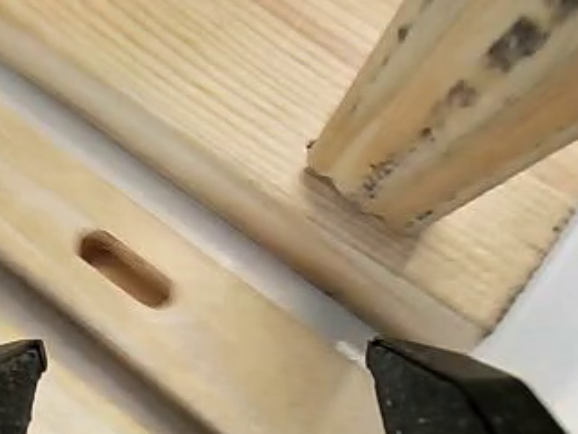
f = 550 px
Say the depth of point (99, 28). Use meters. Along the camera's viewing axis, point (99, 28) is 0.188m out.
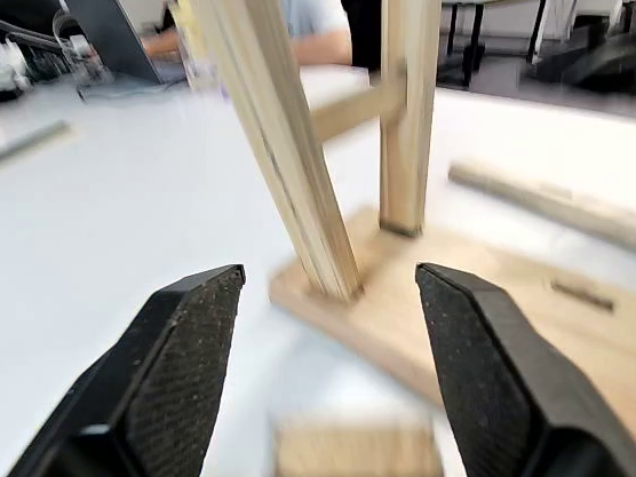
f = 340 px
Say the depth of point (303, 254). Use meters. Along the camera's viewing axis, point (303, 254) is 0.222m out.
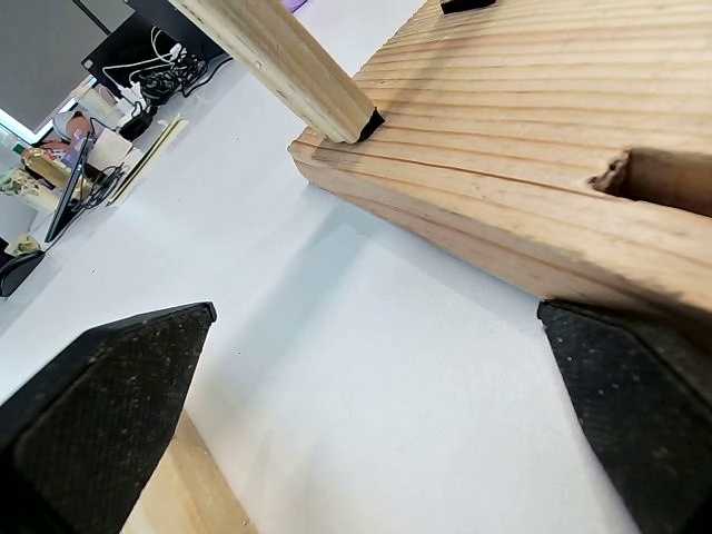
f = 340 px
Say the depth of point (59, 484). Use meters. Along the camera's viewing axis, point (59, 484) is 0.050m out.
